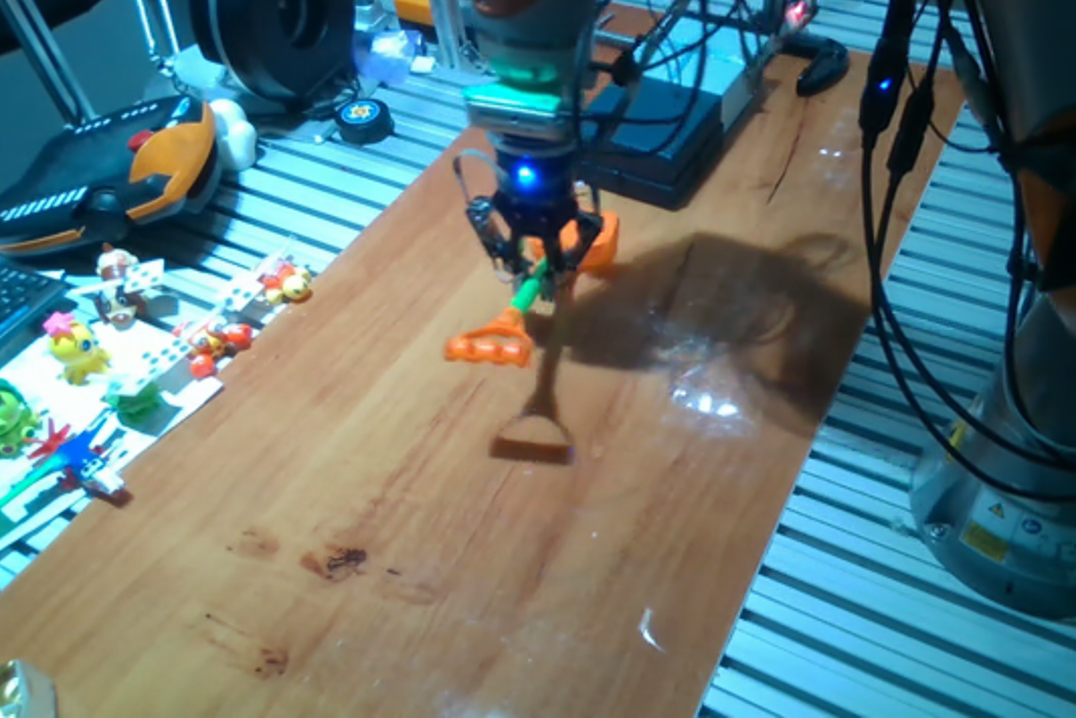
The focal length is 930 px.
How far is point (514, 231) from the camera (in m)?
0.910
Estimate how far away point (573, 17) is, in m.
0.753
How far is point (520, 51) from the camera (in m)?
0.765
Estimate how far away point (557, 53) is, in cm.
76.9
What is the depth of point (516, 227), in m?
0.907
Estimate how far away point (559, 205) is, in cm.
89.0
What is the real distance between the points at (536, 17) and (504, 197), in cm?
19.9
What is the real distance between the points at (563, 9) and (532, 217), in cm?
21.9
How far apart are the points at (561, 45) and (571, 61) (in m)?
0.019
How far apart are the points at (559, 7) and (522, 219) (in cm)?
22.0
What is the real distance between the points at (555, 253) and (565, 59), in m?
0.205
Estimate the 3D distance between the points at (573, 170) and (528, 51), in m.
0.134
